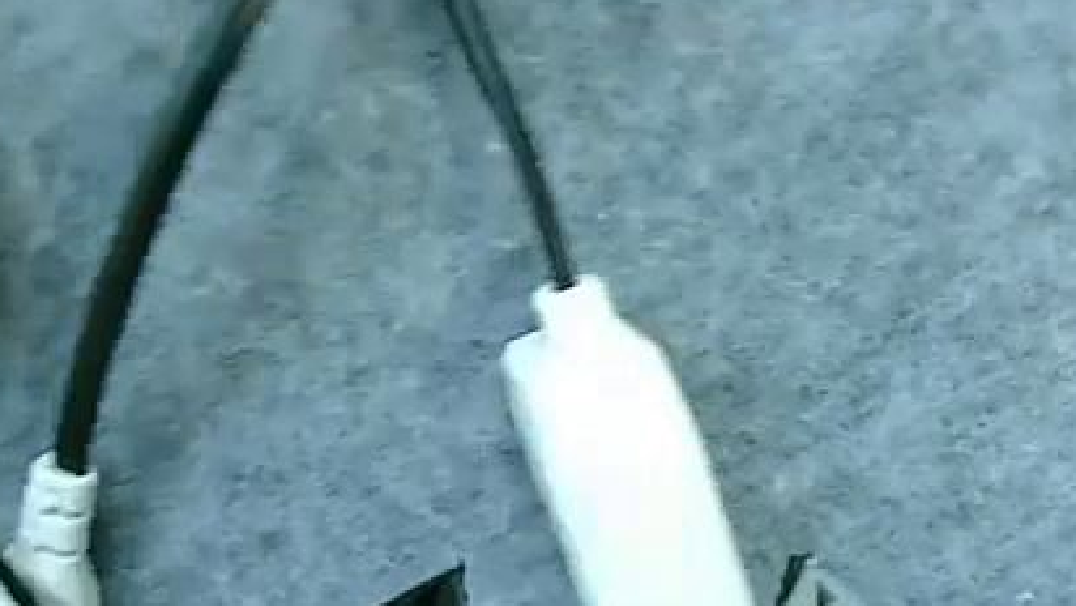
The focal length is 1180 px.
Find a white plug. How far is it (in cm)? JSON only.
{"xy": [615, 455], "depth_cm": 16.0}
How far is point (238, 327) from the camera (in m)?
0.178
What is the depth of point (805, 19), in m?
0.162
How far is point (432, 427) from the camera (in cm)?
18.4
